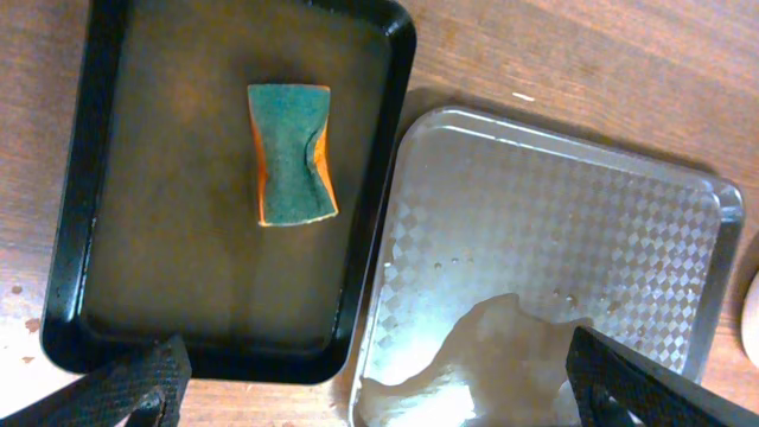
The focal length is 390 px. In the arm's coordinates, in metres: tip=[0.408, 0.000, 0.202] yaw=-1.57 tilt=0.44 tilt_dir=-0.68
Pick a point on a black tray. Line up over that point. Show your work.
Black tray: at (252, 288)
Where the gripper would land: (301, 226)
Offset right in the picture ≈ -0.038 m
Offset up in the picture ≈ -0.047 m
Picture right, in the arm's axes = (cos(yaw), sin(yaw)) = (cos(-1.57), sin(-1.57)) = (0.001, -1.000)
Picture up, in the arm's axes = (-sin(yaw), cos(yaw)) = (1.000, 0.001)
Move = offset right × picture right + offset up × picture up = -0.038 × (0.001, -1.000) + (-0.047) × (1.000, 0.001) = (-0.047, 0.038) m
New position = tip + move = (0.408, 0.000) + (-0.047, 0.038) = (0.361, 0.038) m
Distance to move = √((-0.047)² + 0.038²) = 0.060 m
Lined up before moving (within 0.02 m)? 0.060 ≥ 0.02, so no
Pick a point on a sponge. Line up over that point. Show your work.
Sponge: at (288, 106)
Where the gripper would land: (301, 226)
Offset right in the picture ≈ -0.010 m
Offset up in the picture ≈ 0.085 m
Picture right, in the arm's axes = (cos(yaw), sin(yaw)) = (cos(-1.57), sin(-1.57)) = (0.001, -1.000)
Picture up, in the arm's axes = (-sin(yaw), cos(yaw)) = (1.000, 0.001)
Move = offset right × picture right + offset up × picture up = -0.010 × (0.001, -1.000) + 0.085 × (1.000, 0.001) = (0.085, 0.010) m
New position = tip + move = (0.408, 0.000) + (0.085, 0.010) = (0.493, 0.010) m
Distance to move = √(0.085² + 0.010²) = 0.086 m
Lined up before moving (within 0.02 m)? 0.086 ≥ 0.02, so no
